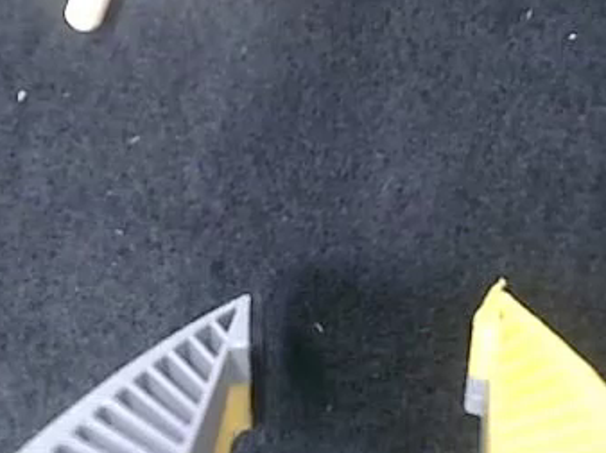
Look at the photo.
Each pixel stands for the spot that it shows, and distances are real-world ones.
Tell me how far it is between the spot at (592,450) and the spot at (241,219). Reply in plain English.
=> Just about 6.4 cm.
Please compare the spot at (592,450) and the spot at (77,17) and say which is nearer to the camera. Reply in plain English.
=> Closer: the spot at (592,450)
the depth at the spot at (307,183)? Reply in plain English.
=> Roughly 12.8 cm from the viewpoint.
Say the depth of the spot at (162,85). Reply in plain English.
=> That's 12.9 cm.
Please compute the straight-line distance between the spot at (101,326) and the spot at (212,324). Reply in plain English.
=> It's about 2.8 cm.
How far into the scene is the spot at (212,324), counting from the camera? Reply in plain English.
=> 11.5 cm, roughly.
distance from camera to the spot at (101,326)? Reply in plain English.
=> It's about 13.4 cm away.
